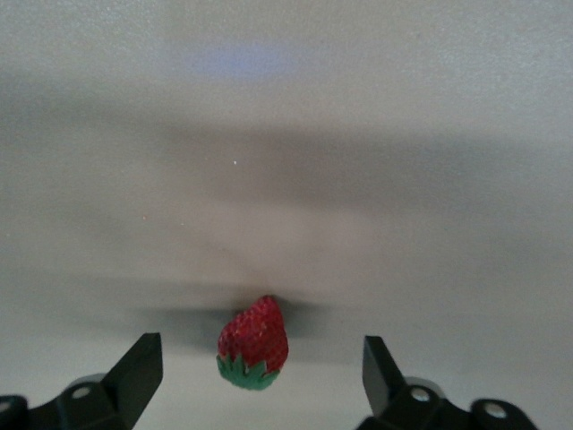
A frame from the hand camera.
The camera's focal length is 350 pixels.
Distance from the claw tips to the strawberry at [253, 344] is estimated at 17 millimeters.
